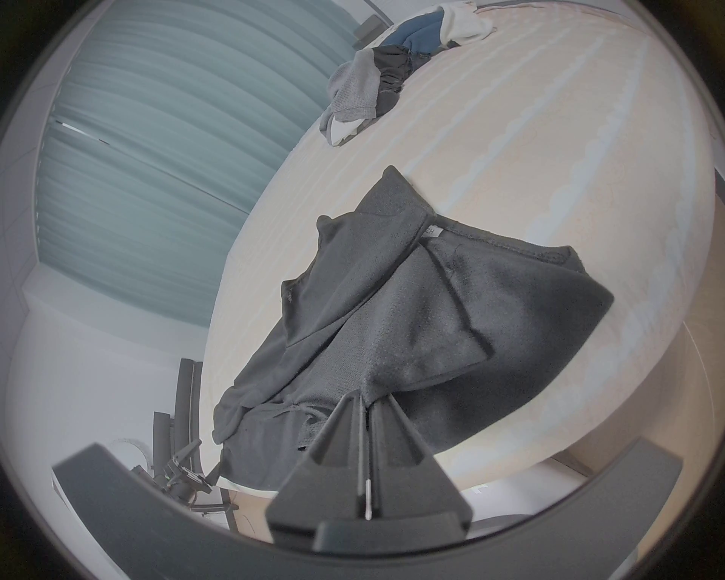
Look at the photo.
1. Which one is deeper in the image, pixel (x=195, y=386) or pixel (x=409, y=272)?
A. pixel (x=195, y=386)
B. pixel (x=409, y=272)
A.
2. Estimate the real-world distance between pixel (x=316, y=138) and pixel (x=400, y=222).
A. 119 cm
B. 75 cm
B.
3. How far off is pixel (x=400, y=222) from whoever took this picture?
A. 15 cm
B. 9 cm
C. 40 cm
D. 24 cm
A.
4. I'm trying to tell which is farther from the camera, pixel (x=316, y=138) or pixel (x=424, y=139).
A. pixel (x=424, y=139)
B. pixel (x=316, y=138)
B.
